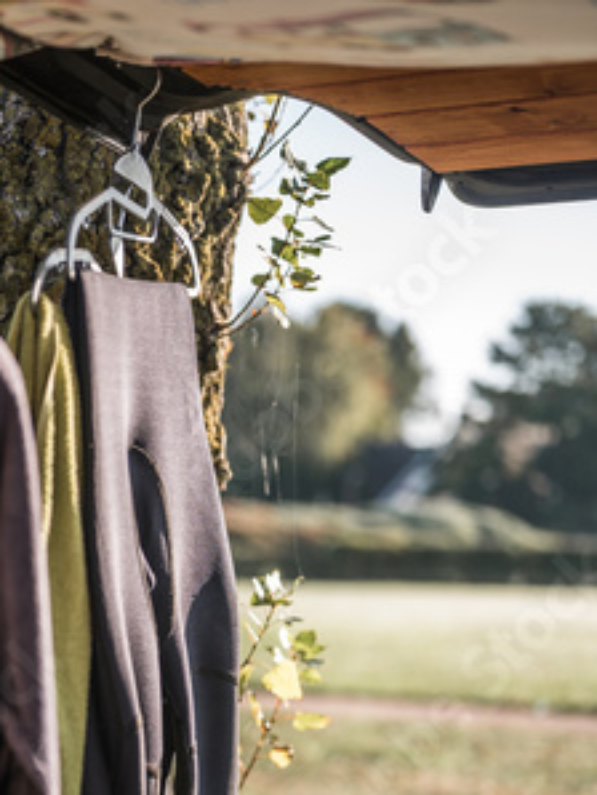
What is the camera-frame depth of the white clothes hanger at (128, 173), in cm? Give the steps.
Opposite edges: (158, 74), (32, 304)
True size across the view ≈ 34.0 cm
Size in the image = √((158 - 32)² + (304 - 74)²) = 262 px
Focal length ≈ 1380 px
Distance = focal length · true size / size in the image = 1380 · 34.0 / 262 = 179.1 cm
